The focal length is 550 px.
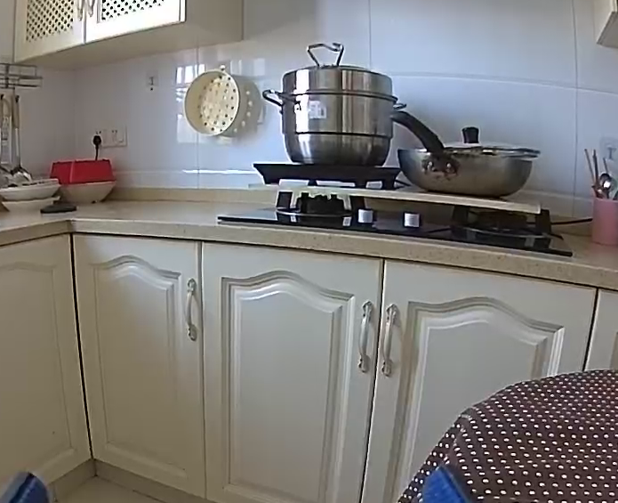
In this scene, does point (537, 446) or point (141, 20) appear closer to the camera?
point (537, 446)

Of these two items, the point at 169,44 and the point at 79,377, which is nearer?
the point at 79,377

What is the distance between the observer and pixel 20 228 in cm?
116.3

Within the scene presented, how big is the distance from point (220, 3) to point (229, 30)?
0.314 ft

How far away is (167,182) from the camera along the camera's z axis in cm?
186.5

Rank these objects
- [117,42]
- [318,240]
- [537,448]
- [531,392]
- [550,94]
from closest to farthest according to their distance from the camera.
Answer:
[537,448]
[531,392]
[318,240]
[550,94]
[117,42]

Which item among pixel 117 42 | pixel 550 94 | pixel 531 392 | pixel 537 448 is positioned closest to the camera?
pixel 537 448

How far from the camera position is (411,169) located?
119.4 centimetres

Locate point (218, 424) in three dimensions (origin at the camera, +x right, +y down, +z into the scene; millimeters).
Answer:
(-211, 406, 1234)

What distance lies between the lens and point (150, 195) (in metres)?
1.896

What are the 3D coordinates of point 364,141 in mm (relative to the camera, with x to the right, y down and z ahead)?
(135, -264, 1291)

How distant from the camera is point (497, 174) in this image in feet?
3.671

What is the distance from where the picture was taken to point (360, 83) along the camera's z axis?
1.268m

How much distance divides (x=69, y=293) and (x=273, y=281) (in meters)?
0.592

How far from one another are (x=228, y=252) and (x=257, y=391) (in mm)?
312

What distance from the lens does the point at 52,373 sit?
1284 mm

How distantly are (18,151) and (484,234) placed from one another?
1549 mm

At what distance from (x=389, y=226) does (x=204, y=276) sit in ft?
1.355

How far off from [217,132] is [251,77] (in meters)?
0.210

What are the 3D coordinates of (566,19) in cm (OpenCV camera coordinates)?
(72.4, -65.7, 130.2)

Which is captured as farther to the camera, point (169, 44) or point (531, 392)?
point (169, 44)

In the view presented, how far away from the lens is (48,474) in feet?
4.155

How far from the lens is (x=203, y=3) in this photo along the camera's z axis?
1468mm
